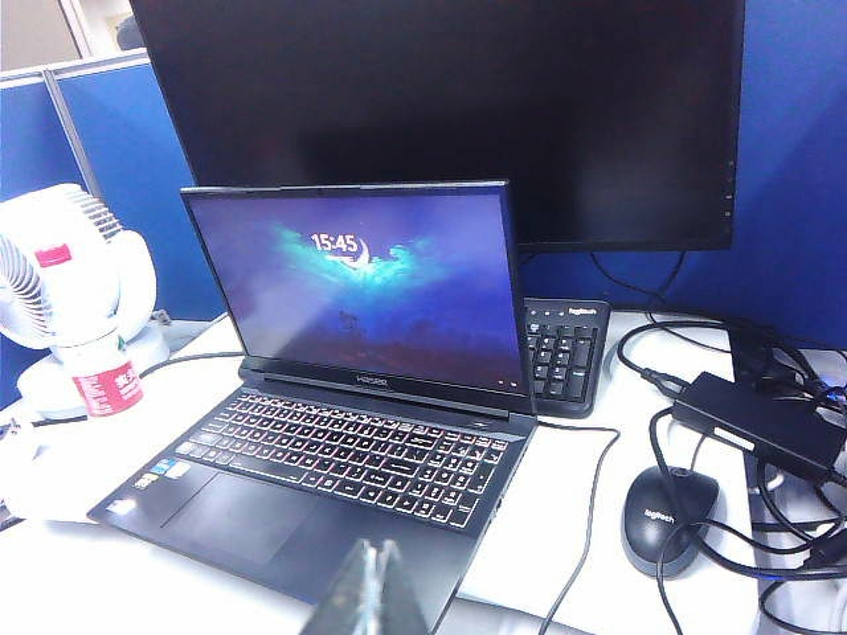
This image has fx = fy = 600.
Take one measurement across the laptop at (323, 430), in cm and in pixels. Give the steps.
Real size ≈ 33.2 cm
Edge pixels: (277, 589), (395, 185)
Apparent size = sqrt((395 - 277)^2 + (589 - 185)^2) = 421 px
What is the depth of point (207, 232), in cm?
63.6
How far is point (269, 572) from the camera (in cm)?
46.8
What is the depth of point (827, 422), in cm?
52.3
